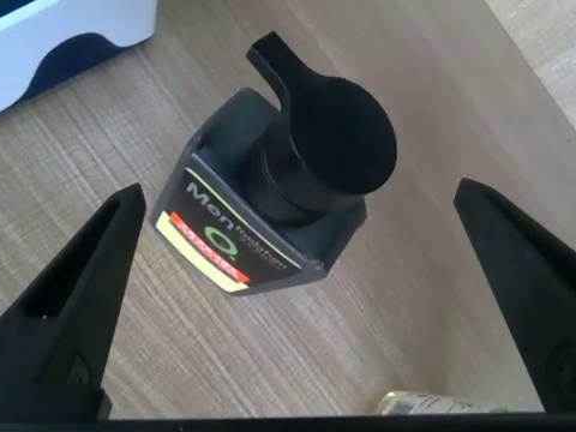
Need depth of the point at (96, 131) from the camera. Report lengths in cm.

19.7

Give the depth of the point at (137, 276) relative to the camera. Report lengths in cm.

19.1

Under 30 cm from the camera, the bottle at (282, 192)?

yes

